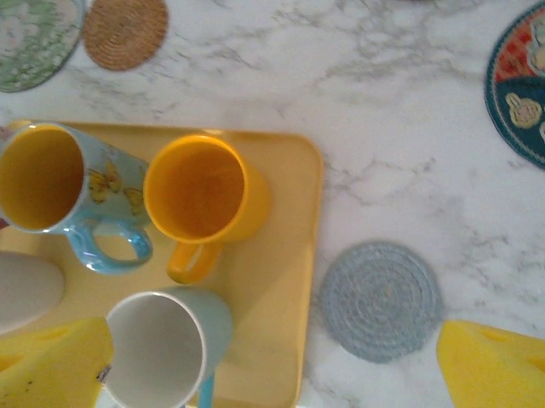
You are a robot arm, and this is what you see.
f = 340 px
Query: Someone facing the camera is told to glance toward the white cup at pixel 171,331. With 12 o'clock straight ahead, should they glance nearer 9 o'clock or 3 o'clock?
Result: 3 o'clock
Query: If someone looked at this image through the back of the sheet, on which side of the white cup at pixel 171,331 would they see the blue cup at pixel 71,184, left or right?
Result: Right
